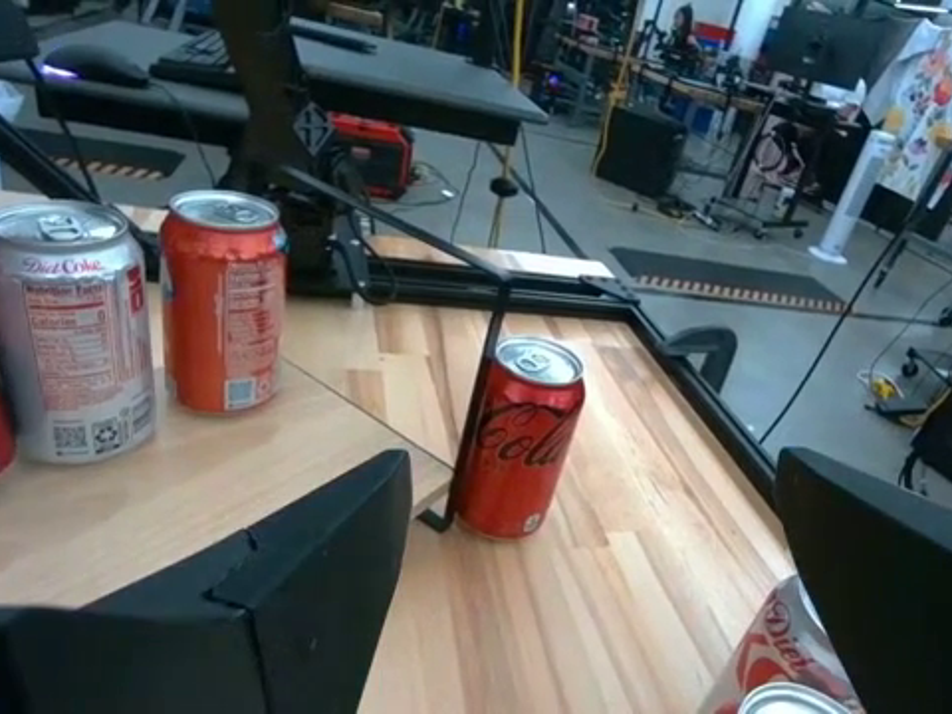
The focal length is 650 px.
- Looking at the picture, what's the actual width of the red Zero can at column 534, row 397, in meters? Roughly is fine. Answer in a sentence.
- The real width of the red Zero can at column 534, row 397 is roughly 0.05 meters.
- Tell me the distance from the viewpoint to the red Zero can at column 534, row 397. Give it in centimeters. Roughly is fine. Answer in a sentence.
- From the lens, the red Zero can at column 534, row 397 is about 36 centimeters away.
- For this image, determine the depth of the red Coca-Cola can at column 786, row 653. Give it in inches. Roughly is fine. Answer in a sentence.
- The distance between the lens and the red Coca-Cola can at column 786, row 653 is 10 inches.
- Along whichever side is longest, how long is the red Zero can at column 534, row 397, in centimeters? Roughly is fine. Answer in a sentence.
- In the real world, the longest dimension of the red Zero can at column 534, row 397 is about 13 centimeters.
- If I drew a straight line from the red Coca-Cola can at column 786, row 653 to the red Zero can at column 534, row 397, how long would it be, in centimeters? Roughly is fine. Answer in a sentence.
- The segment joining the red Coca-Cola can at column 786, row 653 and the red Zero can at column 534, row 397 has a length of 18 centimeters.
